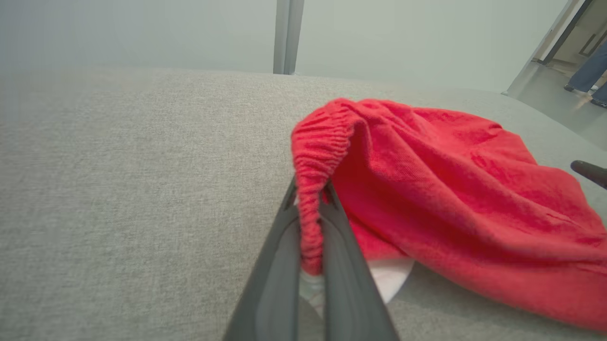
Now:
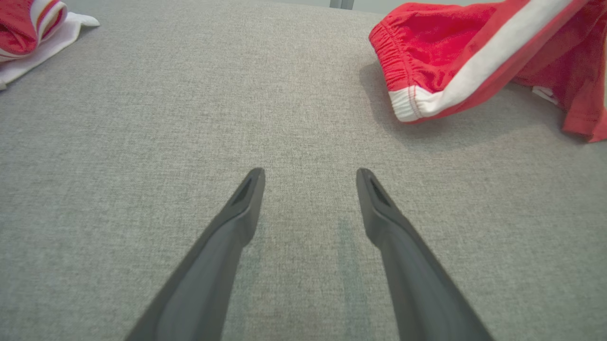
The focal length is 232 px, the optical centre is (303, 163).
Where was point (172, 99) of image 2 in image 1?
[66, 233]
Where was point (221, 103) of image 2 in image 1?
[129, 232]
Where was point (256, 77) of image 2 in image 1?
[177, 186]
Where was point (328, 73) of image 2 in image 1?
[262, 168]
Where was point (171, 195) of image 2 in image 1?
out of view
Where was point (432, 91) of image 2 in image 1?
moved
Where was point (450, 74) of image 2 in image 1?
moved
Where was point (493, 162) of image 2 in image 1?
hidden
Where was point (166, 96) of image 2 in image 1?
[59, 230]
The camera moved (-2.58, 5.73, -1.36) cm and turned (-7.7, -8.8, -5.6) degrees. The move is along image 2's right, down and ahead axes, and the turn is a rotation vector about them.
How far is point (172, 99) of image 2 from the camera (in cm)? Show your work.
Match in image 1: (66, 233)
Lens distortion: too large to triangulate
Depth by eye ≈ 16.8 cm
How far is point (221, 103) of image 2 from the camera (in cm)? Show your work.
Match in image 1: (129, 232)
Lens distortion: small
With the camera's turn undone = (129, 232) rotated by (7.7, 8.8, 5.6) degrees = (179, 181)
Disparity in y = 181 - 103 = 78 px
Pixels from centre = 181 - 163 = 18 px
Depth = (focal length × move down - pixels from centre × move ahead) / disparity = (232 × 5.73 - 18 × (-1.36)) / 78 = (1329.36 - (-24.48)) / 78 = 1353.84 / 78 = 17.4 cm
